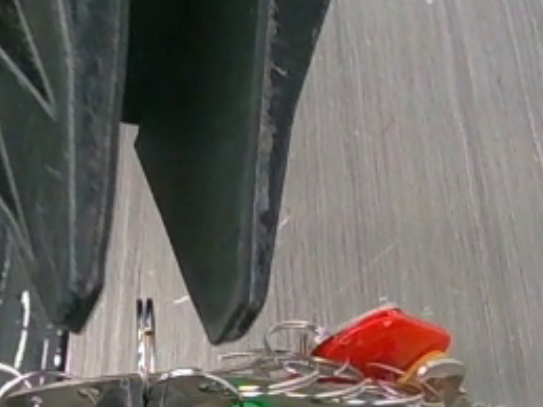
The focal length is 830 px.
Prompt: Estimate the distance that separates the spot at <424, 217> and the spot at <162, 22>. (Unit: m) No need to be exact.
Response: I get 0.29 metres.

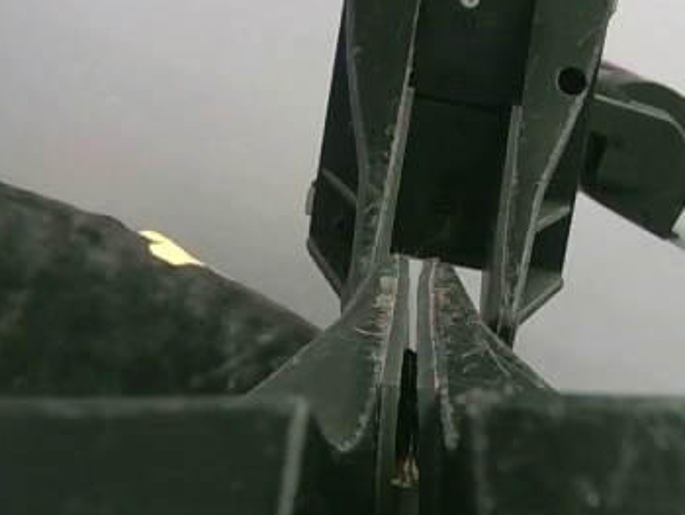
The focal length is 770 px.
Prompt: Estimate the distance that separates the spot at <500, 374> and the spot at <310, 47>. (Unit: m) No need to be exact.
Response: I get 0.67 metres.

